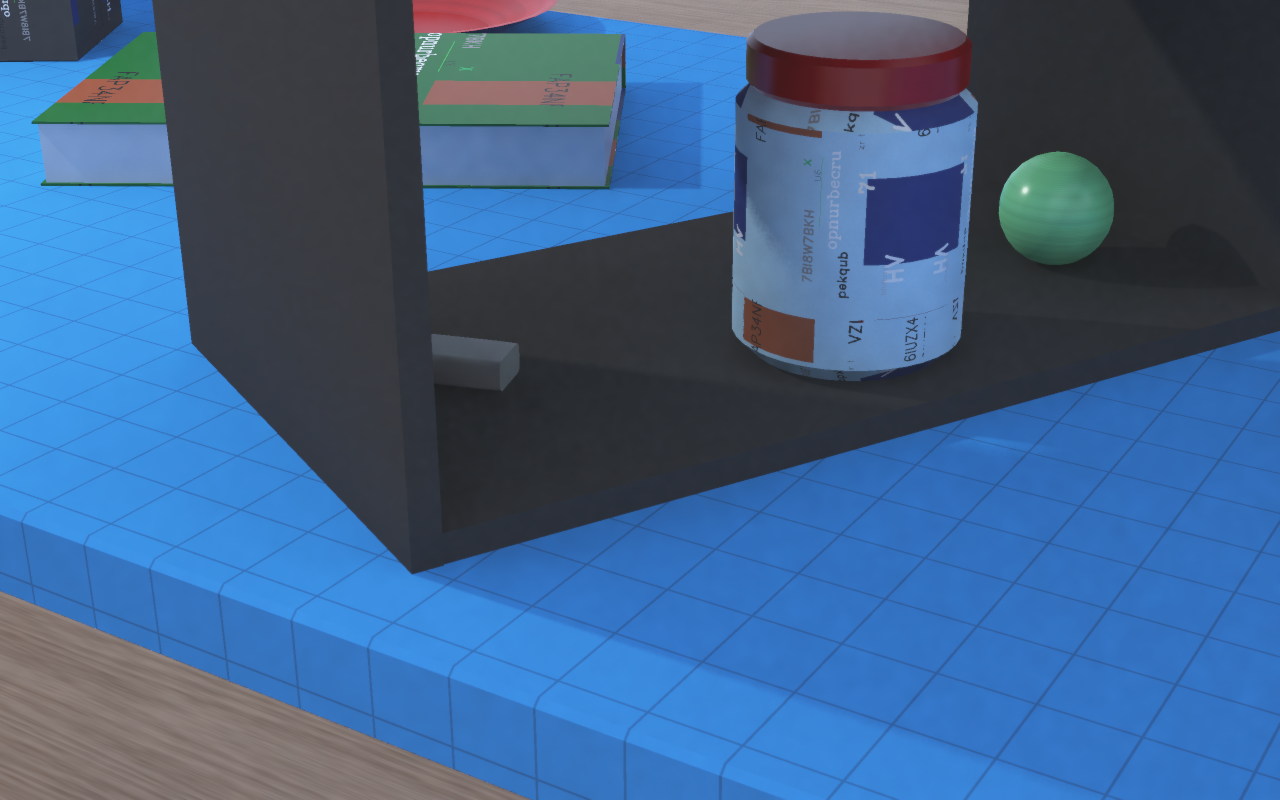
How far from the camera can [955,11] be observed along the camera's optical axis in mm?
5220

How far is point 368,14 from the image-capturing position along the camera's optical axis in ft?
1.346

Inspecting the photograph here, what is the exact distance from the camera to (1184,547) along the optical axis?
477 millimetres

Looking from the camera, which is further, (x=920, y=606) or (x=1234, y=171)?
(x=1234, y=171)

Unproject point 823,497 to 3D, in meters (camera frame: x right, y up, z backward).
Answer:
(0.051, -0.027, -0.504)

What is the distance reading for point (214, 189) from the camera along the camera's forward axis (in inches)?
21.50

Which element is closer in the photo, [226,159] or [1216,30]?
[226,159]

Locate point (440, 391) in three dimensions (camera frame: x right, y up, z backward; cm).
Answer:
(-6.0, 0.3, -54.9)

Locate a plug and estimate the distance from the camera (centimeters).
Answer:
(474,362), 54.6 centimeters

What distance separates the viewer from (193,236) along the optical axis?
578 mm

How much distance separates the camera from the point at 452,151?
75.6 cm

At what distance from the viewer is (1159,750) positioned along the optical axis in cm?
39.5

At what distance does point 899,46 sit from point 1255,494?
162mm

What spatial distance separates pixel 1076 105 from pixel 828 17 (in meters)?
0.165

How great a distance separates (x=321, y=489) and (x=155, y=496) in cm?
4.6

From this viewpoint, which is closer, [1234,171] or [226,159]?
[226,159]

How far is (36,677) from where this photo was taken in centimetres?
207.0

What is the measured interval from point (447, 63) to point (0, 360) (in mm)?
311
